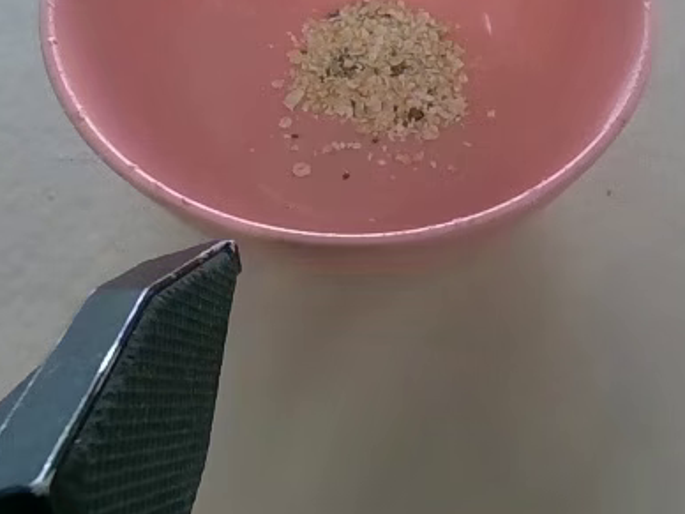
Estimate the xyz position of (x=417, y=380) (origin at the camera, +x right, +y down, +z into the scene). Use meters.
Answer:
(0.019, 0.031, 0.170)

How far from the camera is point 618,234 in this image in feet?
0.616

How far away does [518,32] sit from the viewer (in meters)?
0.189

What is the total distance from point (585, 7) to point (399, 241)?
92 millimetres

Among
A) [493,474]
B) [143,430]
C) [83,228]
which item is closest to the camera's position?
[143,430]

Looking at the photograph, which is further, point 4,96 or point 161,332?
point 4,96

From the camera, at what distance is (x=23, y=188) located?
199mm

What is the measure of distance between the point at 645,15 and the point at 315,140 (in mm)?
94

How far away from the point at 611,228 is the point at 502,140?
41 millimetres

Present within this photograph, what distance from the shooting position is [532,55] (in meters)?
0.185

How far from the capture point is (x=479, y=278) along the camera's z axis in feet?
0.604

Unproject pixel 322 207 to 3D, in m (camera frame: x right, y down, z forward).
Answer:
(-0.005, -0.013, 0.187)

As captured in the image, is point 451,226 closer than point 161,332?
No

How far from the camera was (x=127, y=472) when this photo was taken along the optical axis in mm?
68

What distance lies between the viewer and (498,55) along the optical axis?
0.633ft

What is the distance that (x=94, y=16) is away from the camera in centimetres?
16.5

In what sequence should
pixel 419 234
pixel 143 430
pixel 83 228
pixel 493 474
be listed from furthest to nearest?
pixel 83 228
pixel 493 474
pixel 419 234
pixel 143 430

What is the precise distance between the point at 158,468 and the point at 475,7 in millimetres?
167

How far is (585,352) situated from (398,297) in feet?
0.164

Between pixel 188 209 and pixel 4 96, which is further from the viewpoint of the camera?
pixel 4 96

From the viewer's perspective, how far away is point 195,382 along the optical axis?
87 millimetres

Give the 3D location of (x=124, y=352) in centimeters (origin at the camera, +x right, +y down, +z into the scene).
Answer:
(-2.1, 0.9, 7.0)

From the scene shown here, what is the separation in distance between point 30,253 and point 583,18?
158 mm
